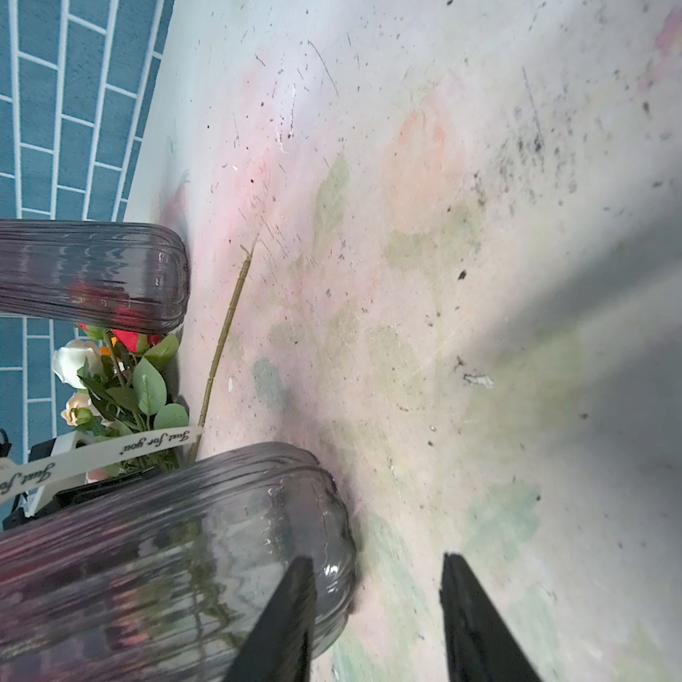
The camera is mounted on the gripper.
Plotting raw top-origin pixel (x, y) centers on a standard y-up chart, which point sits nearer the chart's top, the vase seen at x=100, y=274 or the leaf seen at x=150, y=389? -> the leaf
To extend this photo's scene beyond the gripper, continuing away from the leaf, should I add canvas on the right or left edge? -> right
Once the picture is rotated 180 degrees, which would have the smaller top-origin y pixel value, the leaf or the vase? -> the leaf
